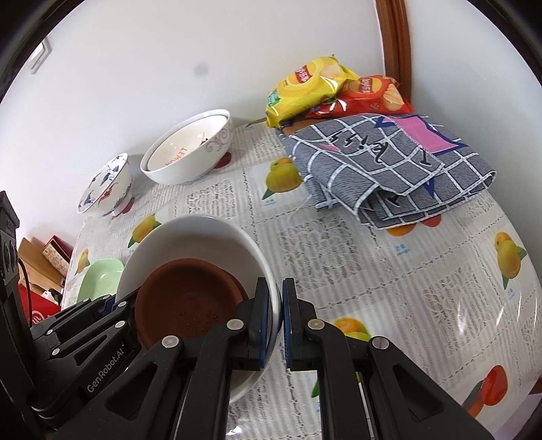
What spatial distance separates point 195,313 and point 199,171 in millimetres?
260

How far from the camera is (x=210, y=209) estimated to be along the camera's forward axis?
295mm

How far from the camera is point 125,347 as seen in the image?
0.076 metres

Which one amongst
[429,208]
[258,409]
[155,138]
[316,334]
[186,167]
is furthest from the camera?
[155,138]

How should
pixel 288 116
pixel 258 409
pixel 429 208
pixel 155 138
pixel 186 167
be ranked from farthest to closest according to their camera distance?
1. pixel 155 138
2. pixel 288 116
3. pixel 186 167
4. pixel 429 208
5. pixel 258 409

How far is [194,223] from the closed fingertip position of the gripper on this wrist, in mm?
68

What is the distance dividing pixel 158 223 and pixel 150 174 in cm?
8.4

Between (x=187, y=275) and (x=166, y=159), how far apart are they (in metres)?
0.359

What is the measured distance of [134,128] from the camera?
1.218ft

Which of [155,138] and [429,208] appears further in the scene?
[155,138]

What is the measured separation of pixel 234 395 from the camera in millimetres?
76

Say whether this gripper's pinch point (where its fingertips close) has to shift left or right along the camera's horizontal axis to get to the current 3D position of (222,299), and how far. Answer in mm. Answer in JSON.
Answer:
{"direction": "left", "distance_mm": 32}

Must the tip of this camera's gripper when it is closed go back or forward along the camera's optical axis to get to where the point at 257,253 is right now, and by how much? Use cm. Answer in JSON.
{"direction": "back", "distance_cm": 2.4}

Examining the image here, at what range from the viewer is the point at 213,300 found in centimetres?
11.9

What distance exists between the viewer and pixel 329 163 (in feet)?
0.650

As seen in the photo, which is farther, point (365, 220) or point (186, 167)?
point (186, 167)

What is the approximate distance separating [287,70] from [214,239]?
1.430 ft

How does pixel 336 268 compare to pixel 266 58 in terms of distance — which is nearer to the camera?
pixel 336 268

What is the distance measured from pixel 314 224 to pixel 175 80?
1.376 feet

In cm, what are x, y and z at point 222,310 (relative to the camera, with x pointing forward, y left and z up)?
(11.6, 3.2, -4.8)

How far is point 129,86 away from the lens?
29.1cm

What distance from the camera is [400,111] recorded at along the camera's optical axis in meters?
0.260

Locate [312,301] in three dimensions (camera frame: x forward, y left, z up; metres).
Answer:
(0.189, -0.035, -0.067)

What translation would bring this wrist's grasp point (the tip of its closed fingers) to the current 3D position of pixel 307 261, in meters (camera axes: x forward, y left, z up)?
(0.085, -0.032, 0.005)

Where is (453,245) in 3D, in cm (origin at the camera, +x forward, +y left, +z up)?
(17.1, -20.0, -1.7)

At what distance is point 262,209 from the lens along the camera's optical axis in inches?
10.52
